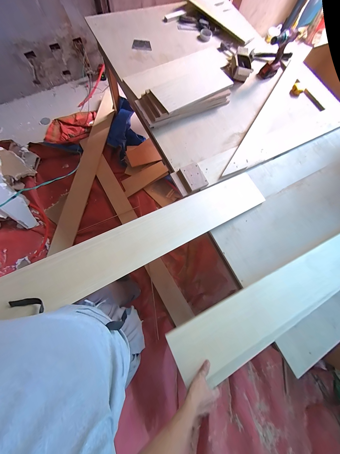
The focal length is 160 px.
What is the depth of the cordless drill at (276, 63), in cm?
101.8
